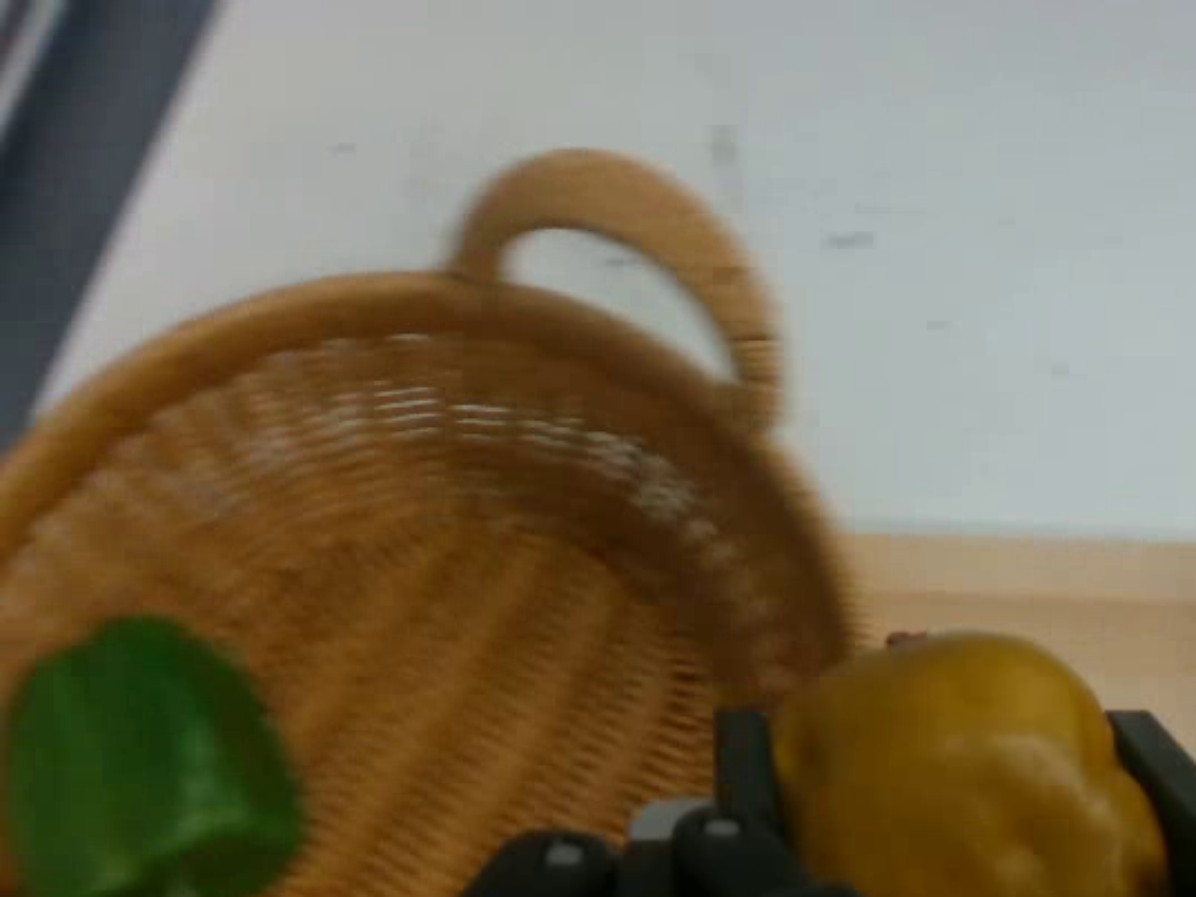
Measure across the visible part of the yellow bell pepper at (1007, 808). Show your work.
True span ≈ 4.0 cm
Opposite edges: (789, 827), (1146, 797)
Span in the image = √((1146 - 789)² + (827 - 797)²) = 358 px
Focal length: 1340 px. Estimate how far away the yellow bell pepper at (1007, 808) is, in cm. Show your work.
Distance = focal length · true span / span in the image = 1340 · 4.0 / 358 = 15.0 cm
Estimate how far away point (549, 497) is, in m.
0.442
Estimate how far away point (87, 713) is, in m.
0.361
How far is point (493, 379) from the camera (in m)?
0.426
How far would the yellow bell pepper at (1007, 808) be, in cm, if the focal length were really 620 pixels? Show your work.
Distance = focal length · true span / span in the image = 620 · 4.0 / 358 = 6.9 cm
